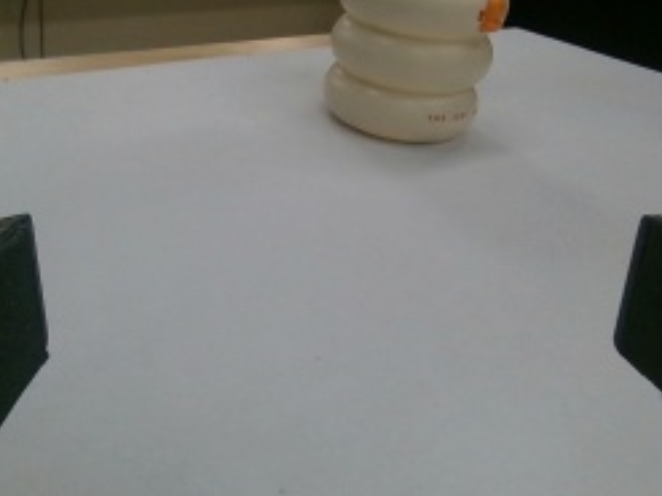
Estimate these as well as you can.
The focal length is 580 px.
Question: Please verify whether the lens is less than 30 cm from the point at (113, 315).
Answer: Yes.

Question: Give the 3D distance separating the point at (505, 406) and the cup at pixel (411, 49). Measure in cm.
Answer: Approx. 21.9 cm.

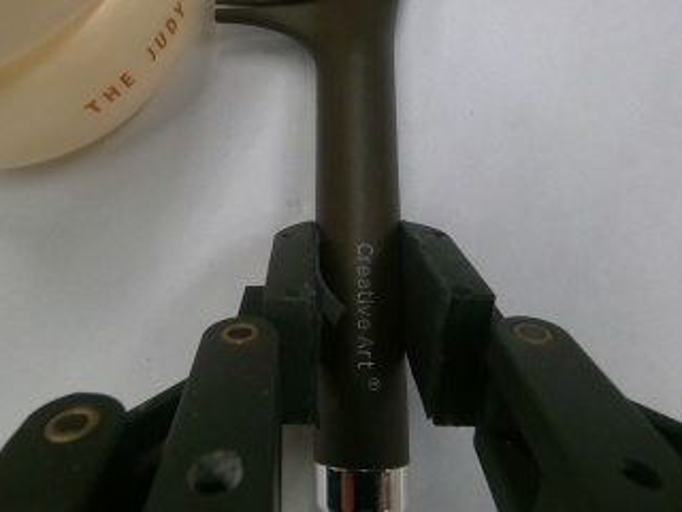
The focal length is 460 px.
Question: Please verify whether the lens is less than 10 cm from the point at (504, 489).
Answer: Yes.

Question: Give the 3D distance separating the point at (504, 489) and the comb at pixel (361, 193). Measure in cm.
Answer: Approx. 5.4 cm.

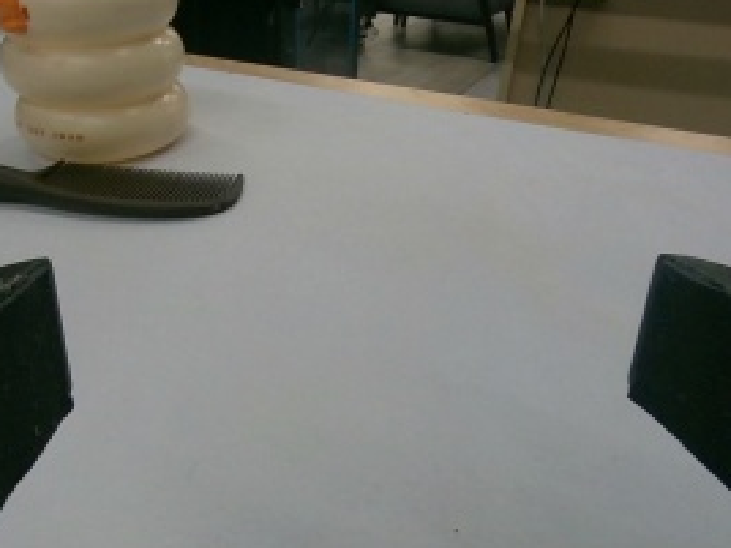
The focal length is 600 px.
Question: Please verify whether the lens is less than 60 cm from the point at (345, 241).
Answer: Yes.

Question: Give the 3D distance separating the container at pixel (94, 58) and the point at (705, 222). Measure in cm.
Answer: Approx. 31.6 cm.

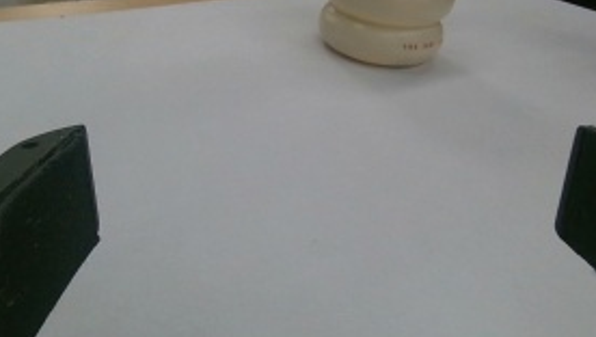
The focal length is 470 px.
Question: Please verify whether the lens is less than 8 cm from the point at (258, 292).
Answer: No.

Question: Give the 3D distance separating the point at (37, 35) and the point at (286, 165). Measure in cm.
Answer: Approx. 23.4 cm.

